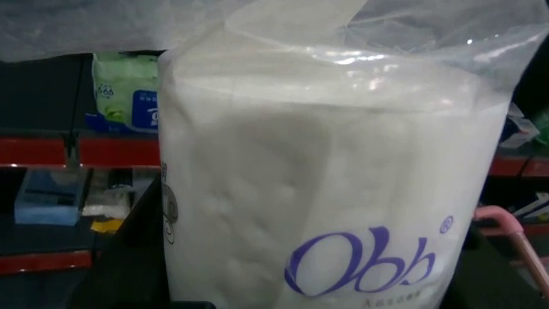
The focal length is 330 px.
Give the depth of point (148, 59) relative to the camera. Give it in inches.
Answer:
approx. 13.2 in
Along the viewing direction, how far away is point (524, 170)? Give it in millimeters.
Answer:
approx. 722 mm
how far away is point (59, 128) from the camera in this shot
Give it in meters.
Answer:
approx. 0.368 m
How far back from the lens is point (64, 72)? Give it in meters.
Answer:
approx. 0.414 m
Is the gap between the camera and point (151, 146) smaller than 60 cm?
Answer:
yes
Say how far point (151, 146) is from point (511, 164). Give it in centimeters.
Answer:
approx. 70.8 cm
